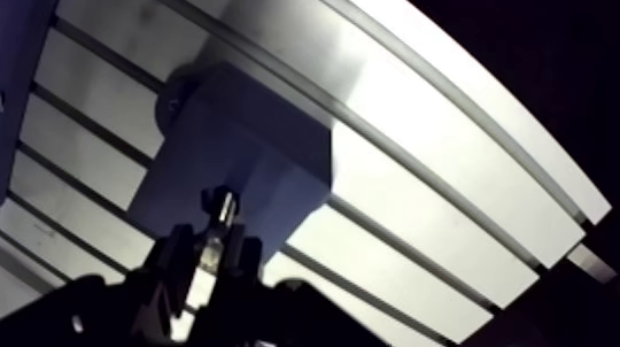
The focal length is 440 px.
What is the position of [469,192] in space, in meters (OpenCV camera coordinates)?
(0.103, 0.011, 0.271)

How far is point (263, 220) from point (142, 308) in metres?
0.100

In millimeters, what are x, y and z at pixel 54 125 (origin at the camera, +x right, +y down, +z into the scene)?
(-174, -35, 264)

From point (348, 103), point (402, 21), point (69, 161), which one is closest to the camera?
point (402, 21)

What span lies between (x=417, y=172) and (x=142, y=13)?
193 millimetres

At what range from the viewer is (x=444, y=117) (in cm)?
25.0

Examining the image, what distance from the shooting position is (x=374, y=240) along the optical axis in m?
0.292

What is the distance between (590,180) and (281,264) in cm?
22.9

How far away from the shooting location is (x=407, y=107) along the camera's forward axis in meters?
0.249

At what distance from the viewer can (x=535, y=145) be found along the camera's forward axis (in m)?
0.254

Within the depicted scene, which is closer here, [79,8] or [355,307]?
[79,8]

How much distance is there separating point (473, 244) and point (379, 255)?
6.7 cm

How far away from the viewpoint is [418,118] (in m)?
0.252

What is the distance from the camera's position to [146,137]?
266 mm

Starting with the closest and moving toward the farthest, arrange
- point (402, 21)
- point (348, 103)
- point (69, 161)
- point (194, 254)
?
point (194, 254)
point (402, 21)
point (348, 103)
point (69, 161)

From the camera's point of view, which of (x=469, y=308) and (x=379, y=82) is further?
(x=469, y=308)

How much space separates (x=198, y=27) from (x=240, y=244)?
0.137m

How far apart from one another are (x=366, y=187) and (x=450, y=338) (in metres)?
0.161

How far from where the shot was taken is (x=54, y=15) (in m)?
0.231

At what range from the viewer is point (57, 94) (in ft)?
0.830

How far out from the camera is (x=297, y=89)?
25.1 centimetres

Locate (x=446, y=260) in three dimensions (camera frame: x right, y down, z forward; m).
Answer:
(0.096, 0.060, 0.296)

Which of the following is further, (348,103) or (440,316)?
(440,316)
